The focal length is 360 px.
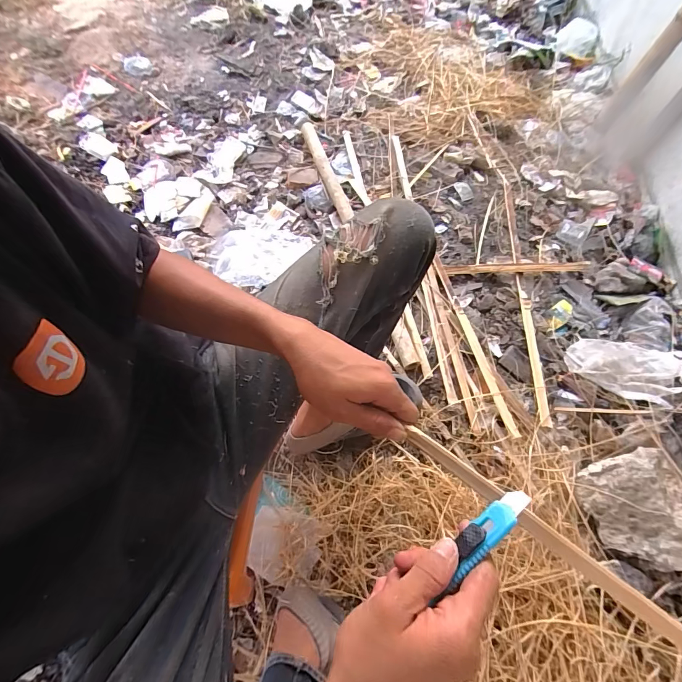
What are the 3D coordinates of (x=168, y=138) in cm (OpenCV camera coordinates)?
(-55.8, -65.8, 117.4)

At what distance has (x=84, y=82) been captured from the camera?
4.012 ft

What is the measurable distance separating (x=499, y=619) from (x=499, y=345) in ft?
1.891

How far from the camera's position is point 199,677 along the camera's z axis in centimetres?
34.9

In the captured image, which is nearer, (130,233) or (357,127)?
(130,233)

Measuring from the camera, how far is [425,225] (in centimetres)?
47.6

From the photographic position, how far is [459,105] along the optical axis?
4.101 feet

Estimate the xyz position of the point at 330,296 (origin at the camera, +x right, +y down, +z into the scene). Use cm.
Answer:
(-1.3, -5.8, 47.3)

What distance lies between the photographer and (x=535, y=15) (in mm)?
1616

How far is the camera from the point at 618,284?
101.9 cm

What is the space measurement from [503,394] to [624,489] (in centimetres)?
27.8

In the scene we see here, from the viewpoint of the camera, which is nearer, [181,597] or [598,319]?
[181,597]

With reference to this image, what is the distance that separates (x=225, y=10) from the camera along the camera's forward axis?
1383 mm

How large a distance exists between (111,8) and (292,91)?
2.357 ft

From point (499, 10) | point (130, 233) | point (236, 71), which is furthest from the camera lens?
point (499, 10)

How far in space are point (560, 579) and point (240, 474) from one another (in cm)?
62.8

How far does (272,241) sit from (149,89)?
754 millimetres

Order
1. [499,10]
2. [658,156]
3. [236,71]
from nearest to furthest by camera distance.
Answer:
[658,156] → [236,71] → [499,10]

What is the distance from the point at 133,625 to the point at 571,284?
1192 mm

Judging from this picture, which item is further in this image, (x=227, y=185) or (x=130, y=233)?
(x=227, y=185)

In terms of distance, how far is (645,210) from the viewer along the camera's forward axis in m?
1.133

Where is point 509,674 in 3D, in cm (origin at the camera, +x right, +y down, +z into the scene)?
(28.4, 56.3, 61.1)

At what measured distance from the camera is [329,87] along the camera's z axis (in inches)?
51.82
